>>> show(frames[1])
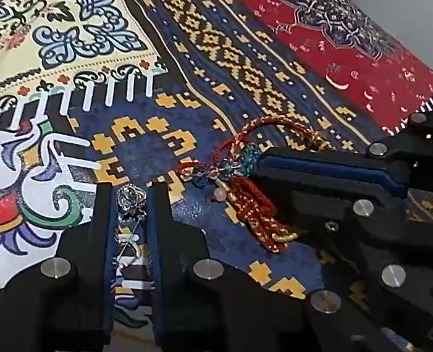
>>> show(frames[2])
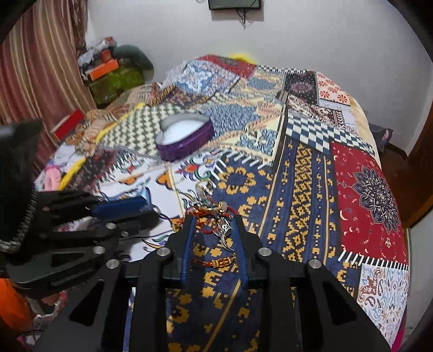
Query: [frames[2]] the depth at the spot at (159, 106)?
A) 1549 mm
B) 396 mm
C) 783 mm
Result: B
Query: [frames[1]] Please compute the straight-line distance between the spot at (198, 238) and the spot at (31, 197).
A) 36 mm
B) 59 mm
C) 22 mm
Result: B
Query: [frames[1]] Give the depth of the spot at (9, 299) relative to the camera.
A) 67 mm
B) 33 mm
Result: A
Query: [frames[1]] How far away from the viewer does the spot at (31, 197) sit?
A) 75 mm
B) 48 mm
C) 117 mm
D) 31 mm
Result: C
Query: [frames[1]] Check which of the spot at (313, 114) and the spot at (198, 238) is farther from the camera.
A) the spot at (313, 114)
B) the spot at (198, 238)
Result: A
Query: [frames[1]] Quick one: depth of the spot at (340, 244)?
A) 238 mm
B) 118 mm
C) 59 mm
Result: B
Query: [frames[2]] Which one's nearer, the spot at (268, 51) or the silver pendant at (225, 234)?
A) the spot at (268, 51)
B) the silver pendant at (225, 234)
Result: B
